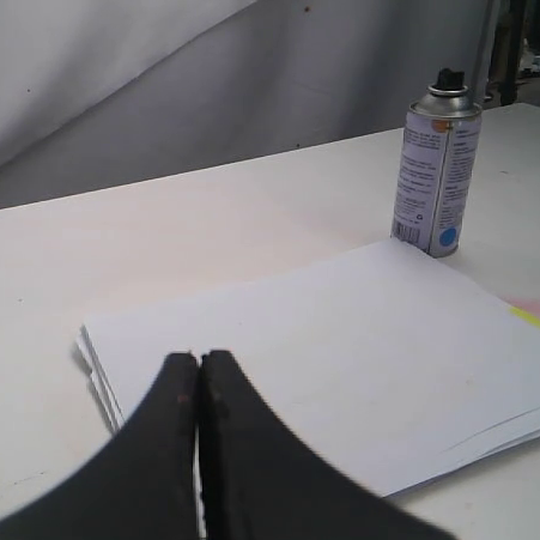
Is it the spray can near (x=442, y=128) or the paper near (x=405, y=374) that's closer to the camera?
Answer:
the paper
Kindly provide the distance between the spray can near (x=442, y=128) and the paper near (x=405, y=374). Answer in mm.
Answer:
roughly 215mm
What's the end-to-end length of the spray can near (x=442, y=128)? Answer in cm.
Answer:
roughly 15.3cm
